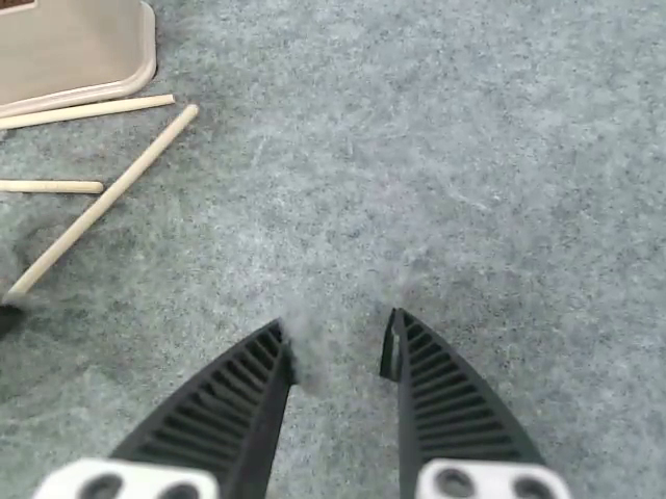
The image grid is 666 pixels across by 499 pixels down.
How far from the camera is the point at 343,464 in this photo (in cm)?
16.7

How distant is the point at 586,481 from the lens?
0.160 meters

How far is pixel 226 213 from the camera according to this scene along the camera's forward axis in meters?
0.214

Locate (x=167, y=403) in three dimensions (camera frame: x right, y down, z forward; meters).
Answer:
(-0.036, 0.031, 0.096)

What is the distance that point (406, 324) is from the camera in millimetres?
130

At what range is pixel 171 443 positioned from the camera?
0.087 metres

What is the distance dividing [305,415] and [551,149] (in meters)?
0.158

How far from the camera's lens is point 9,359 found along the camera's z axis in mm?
193

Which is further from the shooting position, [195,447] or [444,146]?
[444,146]

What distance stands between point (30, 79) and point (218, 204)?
0.114 metres

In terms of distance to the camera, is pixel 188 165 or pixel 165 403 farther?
pixel 188 165

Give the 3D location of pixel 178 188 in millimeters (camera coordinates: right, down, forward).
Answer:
(-78, -29, 222)

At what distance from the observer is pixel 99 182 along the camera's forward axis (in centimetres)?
22.4

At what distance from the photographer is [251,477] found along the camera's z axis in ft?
0.296

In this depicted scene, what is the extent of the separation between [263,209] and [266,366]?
108mm

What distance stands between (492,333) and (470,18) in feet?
0.568

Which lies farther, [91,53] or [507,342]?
[91,53]

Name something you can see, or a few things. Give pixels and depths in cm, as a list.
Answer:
- basket (74,52): 22.0 cm
